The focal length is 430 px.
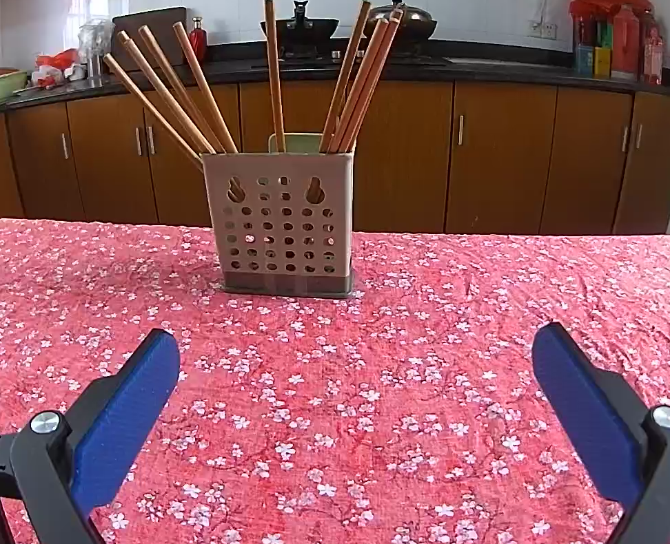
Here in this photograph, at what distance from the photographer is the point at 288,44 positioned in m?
1.470

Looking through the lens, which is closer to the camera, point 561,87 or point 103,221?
point 561,87

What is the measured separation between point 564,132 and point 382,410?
151.5 cm

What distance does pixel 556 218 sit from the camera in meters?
1.576

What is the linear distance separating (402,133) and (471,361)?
4.046 feet

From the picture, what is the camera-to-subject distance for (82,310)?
375mm

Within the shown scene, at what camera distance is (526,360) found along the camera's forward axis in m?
0.317

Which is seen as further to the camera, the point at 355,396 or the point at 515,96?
the point at 515,96

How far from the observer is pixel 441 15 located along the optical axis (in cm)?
166.1

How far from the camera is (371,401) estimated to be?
293 millimetres

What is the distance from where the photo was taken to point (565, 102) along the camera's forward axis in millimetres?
1328

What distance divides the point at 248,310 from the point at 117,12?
6.873 ft

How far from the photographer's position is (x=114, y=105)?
1.363 metres

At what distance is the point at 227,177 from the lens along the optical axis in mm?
348

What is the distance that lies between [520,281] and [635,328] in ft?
0.444

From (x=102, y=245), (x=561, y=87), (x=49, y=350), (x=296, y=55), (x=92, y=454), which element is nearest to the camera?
(x=92, y=454)

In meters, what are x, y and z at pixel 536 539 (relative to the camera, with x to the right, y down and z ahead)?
(0.108, 0.156, 0.185)

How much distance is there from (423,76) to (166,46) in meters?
1.243

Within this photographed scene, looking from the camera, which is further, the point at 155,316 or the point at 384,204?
the point at 384,204

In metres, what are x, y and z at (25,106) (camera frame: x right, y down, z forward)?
(-1.338, -0.635, 1.354)

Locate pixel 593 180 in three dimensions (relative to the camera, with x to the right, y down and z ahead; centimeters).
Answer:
(105.7, -34.4, 147.8)

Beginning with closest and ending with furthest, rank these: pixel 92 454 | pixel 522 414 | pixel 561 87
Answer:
1. pixel 92 454
2. pixel 522 414
3. pixel 561 87

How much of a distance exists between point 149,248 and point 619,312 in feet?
1.745
